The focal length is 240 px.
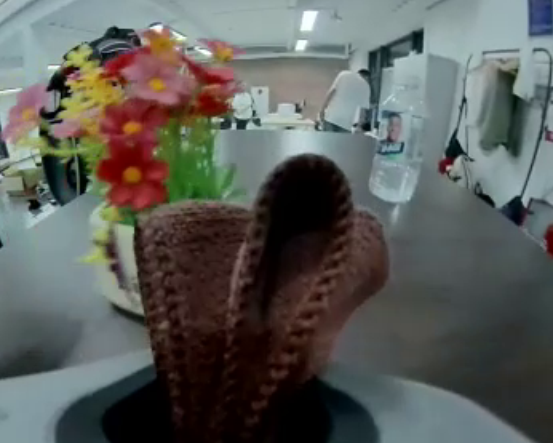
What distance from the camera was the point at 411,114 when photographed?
1.100 ft

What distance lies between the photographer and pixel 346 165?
1.989ft

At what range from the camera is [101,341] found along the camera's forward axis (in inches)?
5.33

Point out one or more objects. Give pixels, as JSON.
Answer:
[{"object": "brown knitted cloth", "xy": [245, 277]}]

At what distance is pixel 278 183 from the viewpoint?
0.217 feet

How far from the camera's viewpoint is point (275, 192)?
2.60 inches
